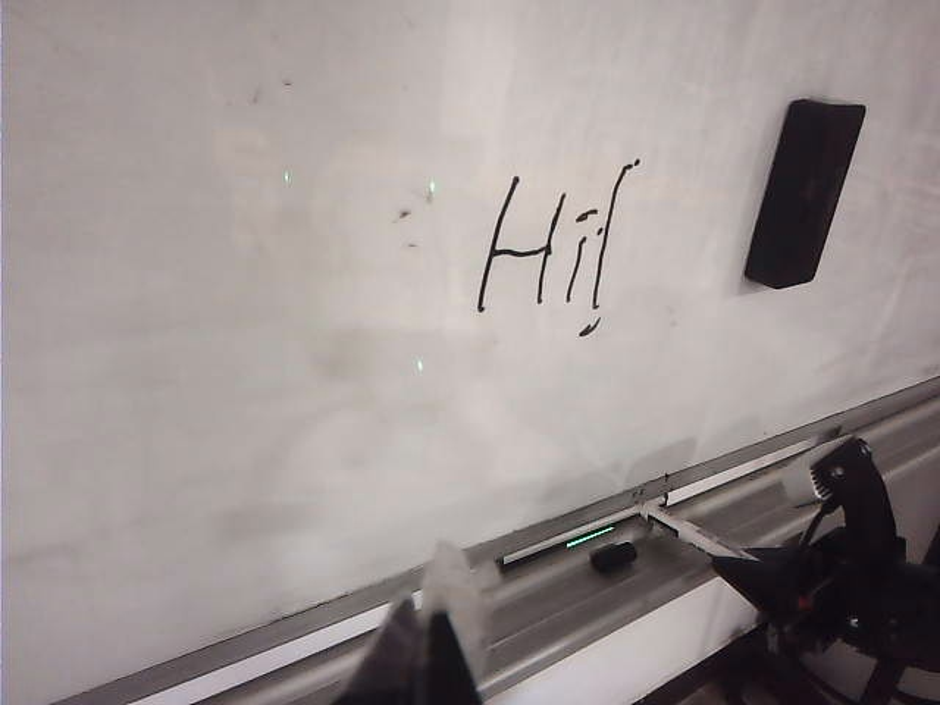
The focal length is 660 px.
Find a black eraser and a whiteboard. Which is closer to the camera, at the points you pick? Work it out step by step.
Black eraser: at (820, 131), depth ≈ 43.8 cm
Whiteboard: at (266, 395), depth ≈ 31.0 cm
Compare the depths: 31.0 < 43.8
Answer: whiteboard
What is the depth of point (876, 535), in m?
0.395
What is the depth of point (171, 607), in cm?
33.0
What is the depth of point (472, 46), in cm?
29.4
